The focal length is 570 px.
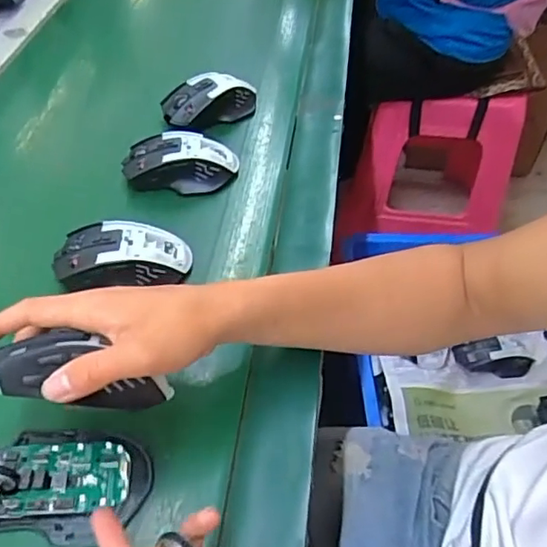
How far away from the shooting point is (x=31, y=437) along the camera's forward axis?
388 millimetres

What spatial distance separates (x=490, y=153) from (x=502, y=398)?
0.587 m

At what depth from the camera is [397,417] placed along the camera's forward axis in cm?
82.6

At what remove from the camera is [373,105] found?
115.4 centimetres

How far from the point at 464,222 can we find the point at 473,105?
10.93 inches

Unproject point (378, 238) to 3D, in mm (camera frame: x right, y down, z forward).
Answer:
(176, -60, 980)

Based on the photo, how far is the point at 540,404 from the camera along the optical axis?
0.848 meters

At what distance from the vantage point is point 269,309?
0.375 meters

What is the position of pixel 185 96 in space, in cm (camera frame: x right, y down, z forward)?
(-9.8, -19.8, 61.6)

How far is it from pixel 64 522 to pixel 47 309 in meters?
0.136

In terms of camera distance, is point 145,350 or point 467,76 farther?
point 467,76

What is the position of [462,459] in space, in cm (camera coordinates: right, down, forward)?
(16.8, 16.6, 54.1)

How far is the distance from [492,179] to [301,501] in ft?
3.530

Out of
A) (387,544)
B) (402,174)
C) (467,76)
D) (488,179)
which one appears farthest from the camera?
(402,174)

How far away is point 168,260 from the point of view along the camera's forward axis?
1.556 ft

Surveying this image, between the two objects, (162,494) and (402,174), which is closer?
(162,494)

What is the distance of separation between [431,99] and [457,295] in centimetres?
85.5

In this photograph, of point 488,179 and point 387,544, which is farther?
point 488,179

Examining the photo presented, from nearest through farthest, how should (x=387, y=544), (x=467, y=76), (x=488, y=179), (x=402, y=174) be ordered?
(x=387, y=544) < (x=467, y=76) < (x=488, y=179) < (x=402, y=174)

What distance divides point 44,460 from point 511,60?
1136mm

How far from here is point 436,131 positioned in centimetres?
119.6

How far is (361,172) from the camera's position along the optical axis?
127.7 cm

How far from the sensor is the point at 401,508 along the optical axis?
52.6cm
